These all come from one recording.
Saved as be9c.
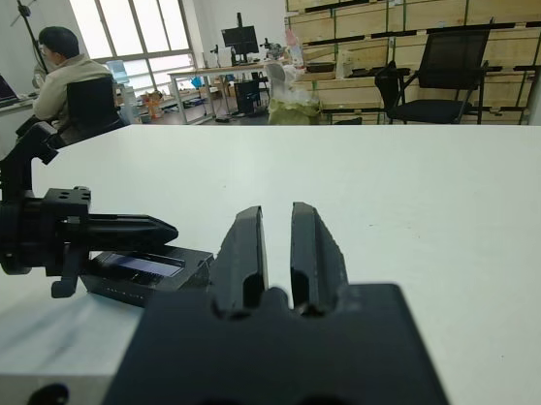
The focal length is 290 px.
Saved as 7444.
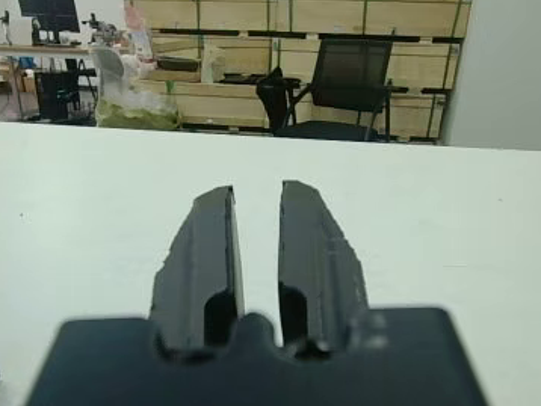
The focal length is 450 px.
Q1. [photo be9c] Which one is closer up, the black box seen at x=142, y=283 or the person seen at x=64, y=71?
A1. The black box.

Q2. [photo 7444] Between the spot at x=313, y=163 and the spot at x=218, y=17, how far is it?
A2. Approx. 2.56 m.

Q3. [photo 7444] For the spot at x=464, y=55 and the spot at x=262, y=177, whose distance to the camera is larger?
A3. The spot at x=464, y=55.

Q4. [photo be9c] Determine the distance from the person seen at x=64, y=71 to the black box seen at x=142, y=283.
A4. Approx. 2.18 m.

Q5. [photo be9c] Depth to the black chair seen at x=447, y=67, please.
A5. Approx. 2.07 m.

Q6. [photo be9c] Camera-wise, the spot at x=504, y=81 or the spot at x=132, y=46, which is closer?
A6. The spot at x=504, y=81.

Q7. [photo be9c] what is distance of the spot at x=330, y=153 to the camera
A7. Approx. 0.55 m.

